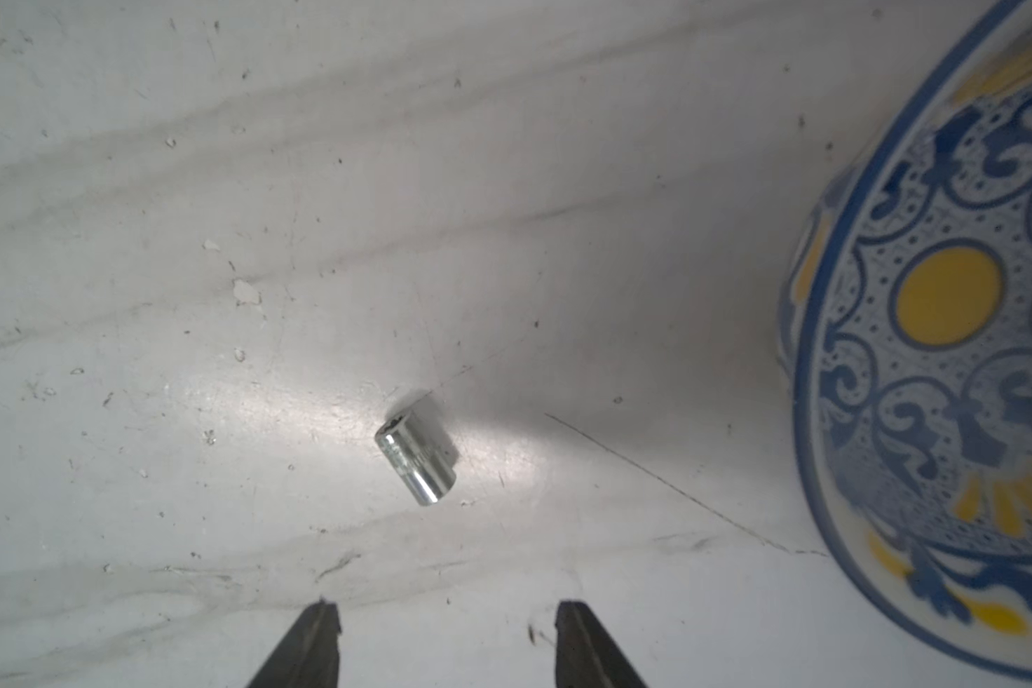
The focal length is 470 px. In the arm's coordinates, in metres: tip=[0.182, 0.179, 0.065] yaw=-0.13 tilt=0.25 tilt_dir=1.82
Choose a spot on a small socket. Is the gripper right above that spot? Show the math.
Small socket: pixel (418, 459)
Spot straight below the gripper: (469, 489)
Gap right in the image ≈ -0.015 m
Gap up in the image ≈ 0.012 m
Image right, in the arm's axes = (cos(yaw), sin(yaw)) = (cos(-0.13), sin(-0.13)) = (0.992, -0.130)
Image up, in the arm's axes = (-sin(yaw), cos(yaw)) = (0.130, 0.992)
Move = gap right · image right + gap up · image up = -0.015 · (0.992, -0.130) + 0.012 · (0.130, 0.992) = (-0.013, 0.014) m
New position = tip + move = (0.182, 0.179) + (-0.013, 0.014) = (0.169, 0.193) m
Length of the move = √((-0.013)² + 0.014²) = 0.019 m
Lined up (within 0.02 m)? 0.019 < 0.02, so yes
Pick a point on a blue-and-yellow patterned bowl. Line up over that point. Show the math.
Blue-and-yellow patterned bowl: pixel (971, 346)
Spot straight below the gripper: (469, 489)
Gap right in the image ≈ 0.126 m
Gap up in the image ≈ 0.048 m
Image right, in the arm's axes = (cos(yaw), sin(yaw)) = (cos(-0.13), sin(-0.13)) = (0.992, -0.130)
Image up, in the arm's axes = (-sin(yaw), cos(yaw)) = (0.130, 0.992)
Move = gap right · image right + gap up · image up = 0.126 · (0.992, -0.130) + 0.048 · (0.130, 0.992) = (0.131, 0.031) m
New position = tip + move = (0.182, 0.179) + (0.131, 0.031) = (0.313, 0.210) m
Length of the move = √(0.131² + 0.031²) = 0.135 m
Lined up to begin with (within 0.02 m)? 0.135 ≥ 0.02, so no
